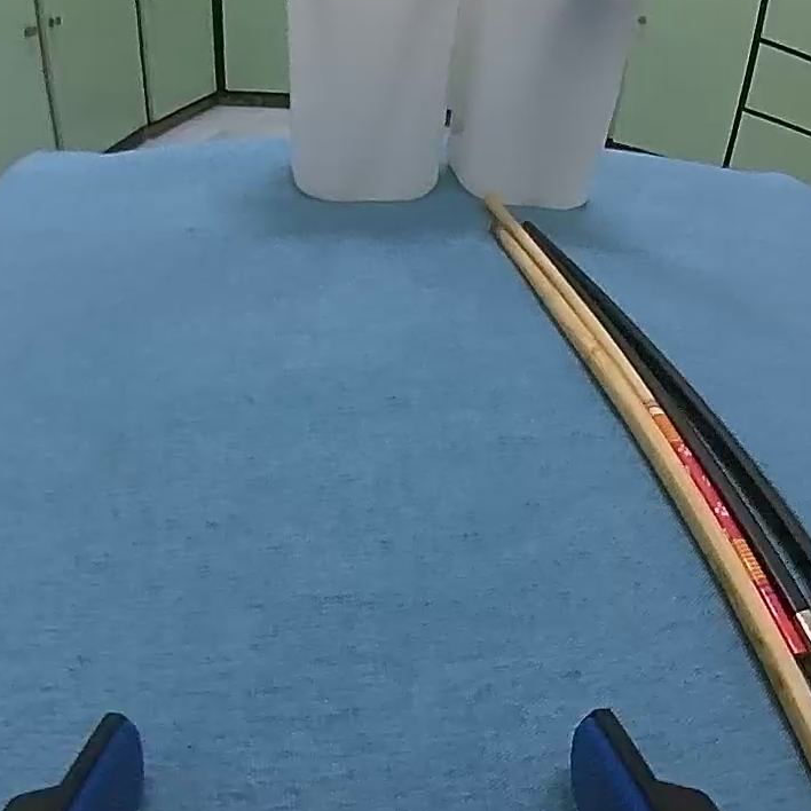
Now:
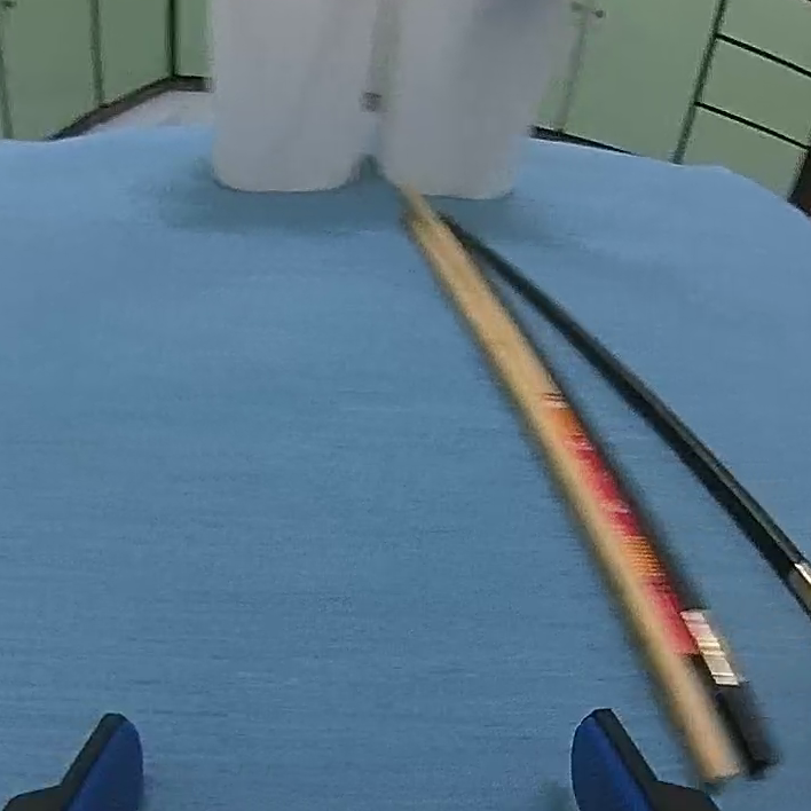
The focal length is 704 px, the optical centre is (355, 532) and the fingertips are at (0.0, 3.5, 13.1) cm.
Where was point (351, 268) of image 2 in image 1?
[435, 277]
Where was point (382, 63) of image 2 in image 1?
[460, 74]
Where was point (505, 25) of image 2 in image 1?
[579, 35]
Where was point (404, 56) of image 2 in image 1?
[481, 67]
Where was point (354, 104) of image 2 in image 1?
[434, 115]
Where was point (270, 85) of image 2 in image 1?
[347, 96]
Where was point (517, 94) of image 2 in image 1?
[592, 104]
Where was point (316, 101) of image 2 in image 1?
[396, 112]
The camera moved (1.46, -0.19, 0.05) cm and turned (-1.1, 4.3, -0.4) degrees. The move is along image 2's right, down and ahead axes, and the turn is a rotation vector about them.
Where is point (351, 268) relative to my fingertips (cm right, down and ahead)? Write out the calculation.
In image 1: (435, 277)
Lens distortion: too large to triangulate
Depth ≈ 25.0 cm
Right of the camera ≈ -0.2 cm
Down from the camera ≈ -9.9 cm
From the fingertips = (right, down, depth) − fingertips = (-0.2, -9.9, 25.0) − (0.0, 3.5, 13.1) = (-0.2, -13.4, 11.9) cm
Between the fingers? no
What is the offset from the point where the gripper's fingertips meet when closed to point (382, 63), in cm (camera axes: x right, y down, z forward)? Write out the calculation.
In image 1: (460, 74)
Lens distortion: too large to triangulate
Depth ≈ 24.4 cm
Right of the camera ≈ 1.1 cm
Down from the camera ≈ -19.4 cm
From the fingertips = (right, down, depth) − fingertips = (1.1, -19.4, 24.4) − (0.0, 3.5, 13.1) = (1.1, -22.9, 11.3) cm
Between the fingers? no
